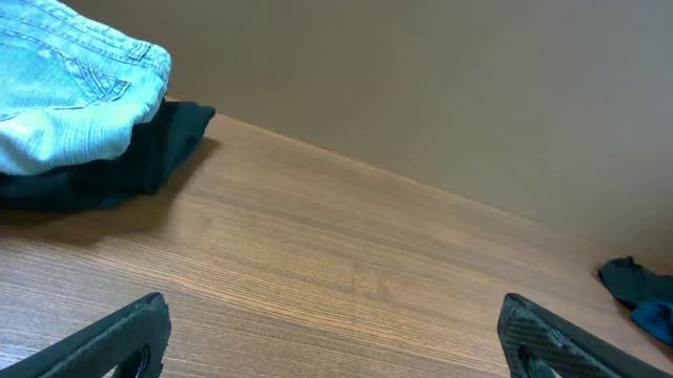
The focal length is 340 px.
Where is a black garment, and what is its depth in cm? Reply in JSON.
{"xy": [92, 185], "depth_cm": 28.3}
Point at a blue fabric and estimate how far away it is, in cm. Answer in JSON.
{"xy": [85, 75], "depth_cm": 35.0}
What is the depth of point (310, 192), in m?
0.481
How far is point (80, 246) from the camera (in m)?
0.281
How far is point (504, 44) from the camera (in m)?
0.524
